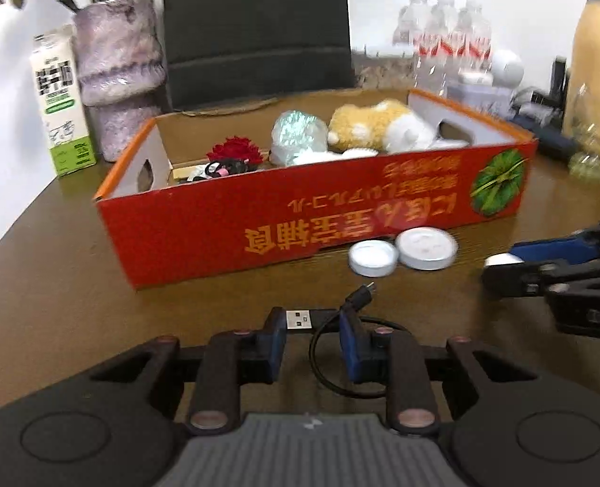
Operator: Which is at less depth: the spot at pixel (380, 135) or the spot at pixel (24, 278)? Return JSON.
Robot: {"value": "spot at pixel (24, 278)"}
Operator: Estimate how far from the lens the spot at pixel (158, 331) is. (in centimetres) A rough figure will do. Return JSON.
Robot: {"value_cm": 20}
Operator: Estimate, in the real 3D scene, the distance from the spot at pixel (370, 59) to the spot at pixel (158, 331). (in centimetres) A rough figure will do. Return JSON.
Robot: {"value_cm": 45}
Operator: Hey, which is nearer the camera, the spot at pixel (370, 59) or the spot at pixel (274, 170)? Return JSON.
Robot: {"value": "spot at pixel (274, 170)"}
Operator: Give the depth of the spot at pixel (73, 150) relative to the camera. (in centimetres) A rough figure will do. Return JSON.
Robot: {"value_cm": 46}
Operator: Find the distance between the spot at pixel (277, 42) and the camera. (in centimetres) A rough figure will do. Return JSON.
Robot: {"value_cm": 42}
